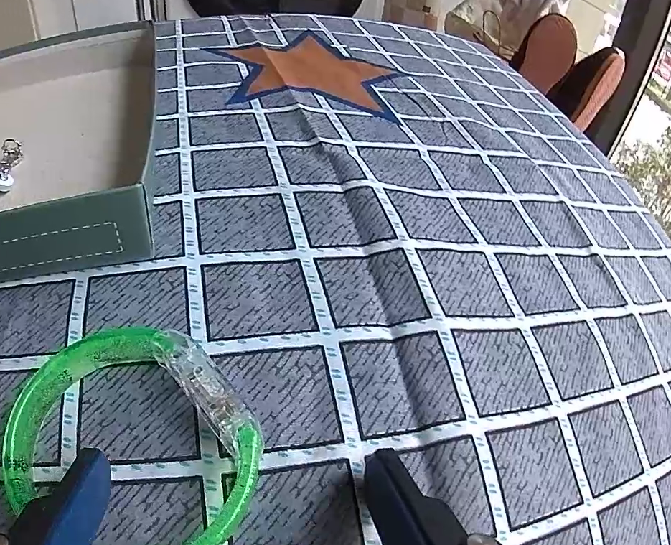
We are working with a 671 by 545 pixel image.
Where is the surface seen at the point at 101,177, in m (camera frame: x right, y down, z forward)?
(-0.108, -0.049, 0.186)

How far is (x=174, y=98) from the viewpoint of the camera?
0.249 metres

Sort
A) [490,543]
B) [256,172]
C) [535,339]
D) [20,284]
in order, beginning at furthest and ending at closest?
1. [256,172]
2. [535,339]
3. [20,284]
4. [490,543]

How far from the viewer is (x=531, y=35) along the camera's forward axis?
0.703 metres

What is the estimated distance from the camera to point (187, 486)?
0.108 meters

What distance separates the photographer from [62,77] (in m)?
0.259

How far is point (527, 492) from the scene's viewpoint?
12.5cm

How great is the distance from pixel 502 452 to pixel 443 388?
0.030 metres

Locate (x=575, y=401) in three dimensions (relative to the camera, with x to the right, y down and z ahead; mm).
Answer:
(99, 45, 154)

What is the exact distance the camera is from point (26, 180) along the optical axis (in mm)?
177

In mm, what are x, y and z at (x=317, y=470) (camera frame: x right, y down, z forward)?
(-4, 57, 119)

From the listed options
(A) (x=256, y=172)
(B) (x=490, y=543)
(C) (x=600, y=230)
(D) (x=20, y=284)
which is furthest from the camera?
(C) (x=600, y=230)

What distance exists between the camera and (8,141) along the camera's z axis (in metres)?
0.196

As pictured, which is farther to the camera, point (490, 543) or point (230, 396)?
point (230, 396)

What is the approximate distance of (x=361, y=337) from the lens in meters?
0.152

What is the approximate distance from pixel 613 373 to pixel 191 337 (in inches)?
7.07

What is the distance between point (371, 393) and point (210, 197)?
109 millimetres

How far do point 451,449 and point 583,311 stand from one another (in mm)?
107

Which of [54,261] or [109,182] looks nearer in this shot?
[54,261]

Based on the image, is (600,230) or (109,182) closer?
(109,182)

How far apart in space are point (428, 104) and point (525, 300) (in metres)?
0.171

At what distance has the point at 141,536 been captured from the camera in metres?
0.095

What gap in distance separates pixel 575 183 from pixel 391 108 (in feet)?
0.442
